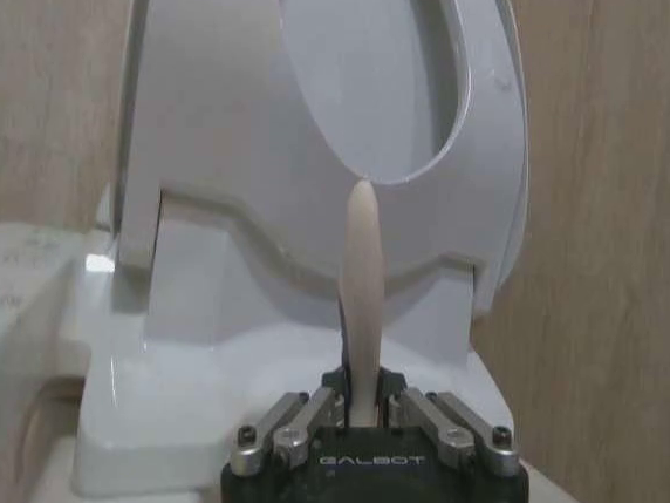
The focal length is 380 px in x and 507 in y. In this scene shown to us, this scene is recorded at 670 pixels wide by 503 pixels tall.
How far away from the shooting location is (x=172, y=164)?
0.937 ft

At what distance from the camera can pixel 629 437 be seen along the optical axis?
1.692 ft

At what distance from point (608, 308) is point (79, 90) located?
819 mm

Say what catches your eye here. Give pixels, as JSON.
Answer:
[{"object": "pale handle", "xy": [361, 296]}]

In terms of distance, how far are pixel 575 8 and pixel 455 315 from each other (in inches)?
22.64

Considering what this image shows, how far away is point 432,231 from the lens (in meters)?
0.385

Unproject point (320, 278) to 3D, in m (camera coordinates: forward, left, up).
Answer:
(0.354, 0.014, -0.019)

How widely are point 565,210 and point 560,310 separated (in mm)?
131

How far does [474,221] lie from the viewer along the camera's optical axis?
0.397 metres

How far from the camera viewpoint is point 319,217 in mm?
333

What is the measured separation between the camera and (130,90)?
27.7cm

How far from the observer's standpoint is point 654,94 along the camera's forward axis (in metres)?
0.552

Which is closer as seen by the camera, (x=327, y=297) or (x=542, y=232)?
(x=327, y=297)

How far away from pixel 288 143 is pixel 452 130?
0.181 metres

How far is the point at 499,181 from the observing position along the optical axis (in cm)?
39.9

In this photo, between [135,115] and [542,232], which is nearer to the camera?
[135,115]

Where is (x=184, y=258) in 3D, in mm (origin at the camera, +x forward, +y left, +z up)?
(295, 115, -4)

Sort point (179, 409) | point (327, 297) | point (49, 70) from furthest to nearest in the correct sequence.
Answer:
point (49, 70) > point (327, 297) > point (179, 409)
